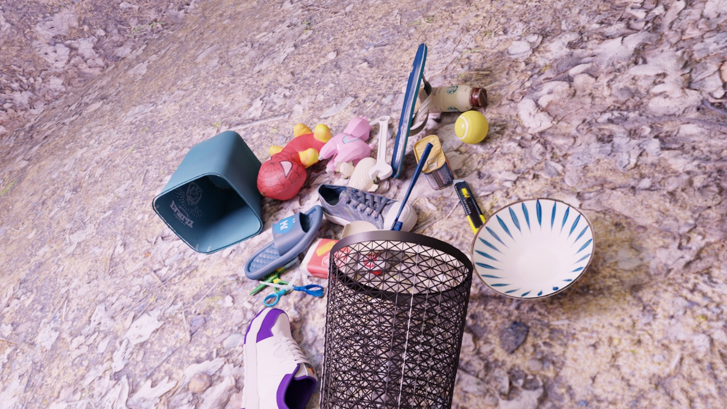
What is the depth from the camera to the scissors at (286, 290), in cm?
97.9
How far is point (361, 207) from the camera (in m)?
0.98
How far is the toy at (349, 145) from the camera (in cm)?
117.8
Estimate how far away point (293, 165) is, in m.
1.16
